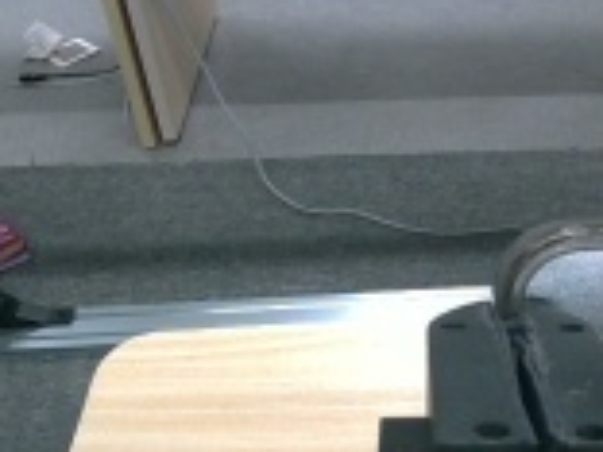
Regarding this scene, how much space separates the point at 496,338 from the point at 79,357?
3.990 feet

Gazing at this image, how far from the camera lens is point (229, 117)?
68.77 inches

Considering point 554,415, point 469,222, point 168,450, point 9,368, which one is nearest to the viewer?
point 554,415

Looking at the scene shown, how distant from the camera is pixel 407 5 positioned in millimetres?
2087

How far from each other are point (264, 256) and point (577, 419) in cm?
131.9

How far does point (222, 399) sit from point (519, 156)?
1.303 metres

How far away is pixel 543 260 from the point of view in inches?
4.72

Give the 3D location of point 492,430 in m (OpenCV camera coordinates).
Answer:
(0.019, 0.020, 0.079)

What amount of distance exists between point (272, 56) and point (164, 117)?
14.87 inches

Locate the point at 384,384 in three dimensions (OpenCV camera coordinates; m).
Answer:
(0.033, 0.062, 0.324)

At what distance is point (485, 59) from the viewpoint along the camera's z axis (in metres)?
1.843

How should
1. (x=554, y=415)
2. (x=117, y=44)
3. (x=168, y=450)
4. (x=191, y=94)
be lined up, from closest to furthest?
(x=554, y=415) → (x=168, y=450) → (x=117, y=44) → (x=191, y=94)

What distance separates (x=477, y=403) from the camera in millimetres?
83

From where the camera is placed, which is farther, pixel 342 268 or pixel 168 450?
pixel 342 268

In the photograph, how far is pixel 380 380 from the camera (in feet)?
1.070

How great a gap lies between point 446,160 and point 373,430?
4.227 ft

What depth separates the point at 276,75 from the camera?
186.5 cm

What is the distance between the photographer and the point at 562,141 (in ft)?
5.157

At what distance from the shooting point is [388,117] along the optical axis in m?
1.696

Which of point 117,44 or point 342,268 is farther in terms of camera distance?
point 117,44

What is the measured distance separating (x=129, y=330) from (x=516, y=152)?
76.6 cm

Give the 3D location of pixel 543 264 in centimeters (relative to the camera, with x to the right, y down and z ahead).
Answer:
(3.6, 0.6, 12.0)

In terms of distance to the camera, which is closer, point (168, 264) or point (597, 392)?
point (597, 392)
